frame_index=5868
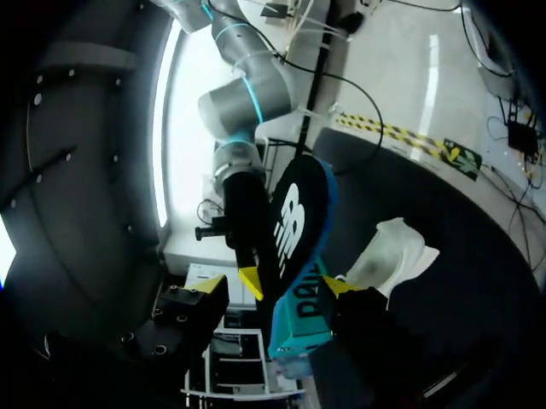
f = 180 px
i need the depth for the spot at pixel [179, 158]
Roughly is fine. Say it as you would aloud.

two thousand eight hundred forty-two millimetres

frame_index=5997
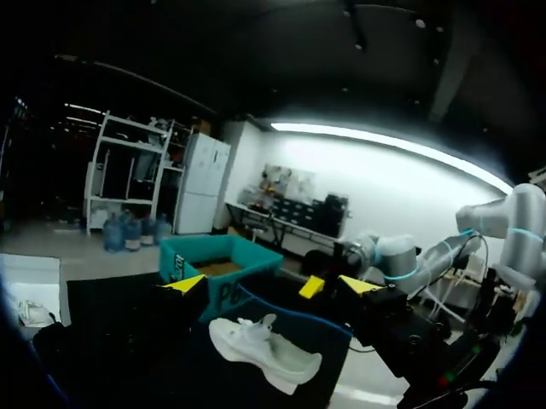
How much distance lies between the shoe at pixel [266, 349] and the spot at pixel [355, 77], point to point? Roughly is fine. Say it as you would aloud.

three thousand two hundred ninety millimetres

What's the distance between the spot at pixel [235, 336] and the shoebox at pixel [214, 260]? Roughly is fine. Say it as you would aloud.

five hundred eight millimetres

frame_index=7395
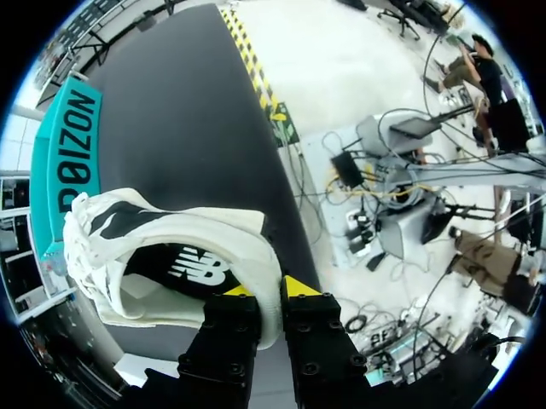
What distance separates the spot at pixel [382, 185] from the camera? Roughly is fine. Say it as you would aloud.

eight hundred fifty-eight millimetres

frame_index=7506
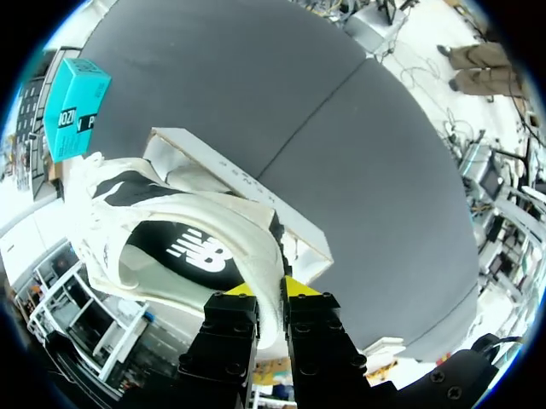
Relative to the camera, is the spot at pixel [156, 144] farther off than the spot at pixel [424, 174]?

nope

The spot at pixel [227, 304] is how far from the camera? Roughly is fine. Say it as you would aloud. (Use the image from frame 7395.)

seventy-nine millimetres

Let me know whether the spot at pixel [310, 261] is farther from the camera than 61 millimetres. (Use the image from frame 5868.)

yep

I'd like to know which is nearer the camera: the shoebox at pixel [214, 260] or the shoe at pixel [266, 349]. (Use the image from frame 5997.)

the shoe

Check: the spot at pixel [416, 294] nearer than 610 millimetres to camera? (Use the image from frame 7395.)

nope

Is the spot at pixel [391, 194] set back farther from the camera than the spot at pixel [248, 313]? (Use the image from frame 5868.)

nope

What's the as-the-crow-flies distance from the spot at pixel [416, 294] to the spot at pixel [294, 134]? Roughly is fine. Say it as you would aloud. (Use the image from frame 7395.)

one thousand seven hundred five millimetres

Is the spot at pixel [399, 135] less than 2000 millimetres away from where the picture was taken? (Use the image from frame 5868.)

yep

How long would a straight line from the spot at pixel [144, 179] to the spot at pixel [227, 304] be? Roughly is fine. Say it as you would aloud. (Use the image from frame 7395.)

three hundred five millimetres

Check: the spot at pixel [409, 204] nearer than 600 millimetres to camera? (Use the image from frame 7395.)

nope

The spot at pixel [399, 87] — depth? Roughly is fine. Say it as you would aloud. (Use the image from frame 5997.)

one thousand eight hundred twenty-one millimetres

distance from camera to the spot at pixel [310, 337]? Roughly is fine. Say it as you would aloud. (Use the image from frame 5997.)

four hundred sixty millimetres

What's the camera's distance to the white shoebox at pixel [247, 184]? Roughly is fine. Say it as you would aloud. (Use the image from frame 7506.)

three hundred one millimetres

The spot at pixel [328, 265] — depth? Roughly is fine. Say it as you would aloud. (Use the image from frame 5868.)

five hundred twenty-nine millimetres

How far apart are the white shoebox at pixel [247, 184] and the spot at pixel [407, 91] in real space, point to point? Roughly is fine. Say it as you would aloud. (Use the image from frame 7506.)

three hundred ninety-nine millimetres

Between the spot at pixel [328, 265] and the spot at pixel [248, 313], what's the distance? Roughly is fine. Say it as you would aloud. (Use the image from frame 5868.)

two thousand nine hundred twenty-five millimetres

